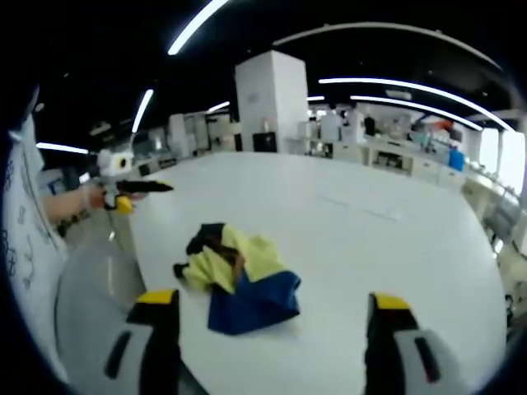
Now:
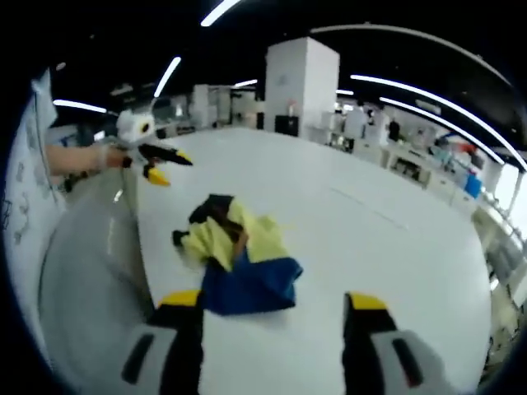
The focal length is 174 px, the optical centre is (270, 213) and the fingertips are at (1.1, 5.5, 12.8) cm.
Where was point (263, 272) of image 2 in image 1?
[264, 288]
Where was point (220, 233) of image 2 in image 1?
[217, 259]
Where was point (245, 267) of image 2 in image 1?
[247, 287]
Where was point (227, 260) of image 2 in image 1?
[229, 283]
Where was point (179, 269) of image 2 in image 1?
[186, 300]
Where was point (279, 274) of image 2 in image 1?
[279, 288]
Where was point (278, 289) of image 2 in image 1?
[280, 301]
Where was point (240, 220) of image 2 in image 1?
[234, 245]
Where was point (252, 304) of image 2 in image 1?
[257, 319]
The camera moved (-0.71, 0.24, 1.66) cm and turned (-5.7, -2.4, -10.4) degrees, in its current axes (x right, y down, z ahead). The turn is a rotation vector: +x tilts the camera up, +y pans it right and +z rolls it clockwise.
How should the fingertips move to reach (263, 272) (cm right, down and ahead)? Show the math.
Same point in image 1: (264, 288)
Lens distortion: small
With the camera's turn undone = (264, 288) rotated by (5.7, 2.4, 10.4) degrees = (260, 267)
Disparity in y = 267 - 272 = -5 px, too small to triangulate
Depth by eye ≈ 22.0 cm
Right of the camera ≈ -0.9 cm
Down from the camera ≈ 7.8 cm
From the fingertips = (right, down, depth) - fingertips = (-0.9, 7.8, 22.0) - (1.1, 5.5, 12.8) = (-2.0, 2.3, 9.2) cm
Would closing now pinch that exact spot? no
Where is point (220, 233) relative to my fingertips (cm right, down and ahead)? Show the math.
Same point in image 1: (217, 259)
Lens distortion: small
With the camera's turn undone = (217, 259) rotated by (5.7, 2.4, 10.4) degrees = (220, 231)
Disparity in y = 231 - 233 = -2 px, too small to triangulate
Depth by eye ≈ 29.1 cm
Right of the camera ≈ -8.7 cm
Down from the camera ≈ 3.5 cm
From the fingertips = (right, down, depth) - fingertips = (-8.7, 3.5, 29.1) - (1.1, 5.5, 12.8) = (-9.8, -2.0, 16.3) cm
Would closing now pinch that exact spot? no
